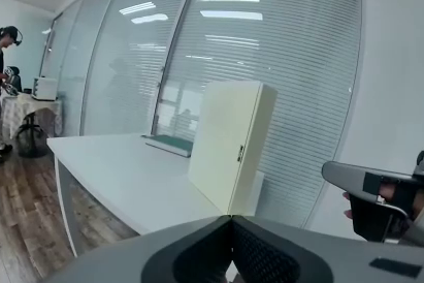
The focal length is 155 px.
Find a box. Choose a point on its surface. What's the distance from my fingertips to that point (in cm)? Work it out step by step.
Where the fingertips would meet: pixel (243, 210), depth ≈ 11.0 cm
Box: pixel (227, 147), depth ≈ 36.0 cm
Ahead = object depth - fingertip depth = 36.0 - 11.0 = 25.0 cm
Right of the fingertips ≈ -2.1 cm
Down from the fingertips ≈ -3.3 cm
Total distance = sqrt(ahead^2 + right^2 + down^2) = sqrt(25.0^2 + (-2.1)^2 + (-3.3)^2) = 25.3 cm
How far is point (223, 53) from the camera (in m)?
0.80
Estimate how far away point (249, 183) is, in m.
0.35
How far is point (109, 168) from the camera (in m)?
0.40
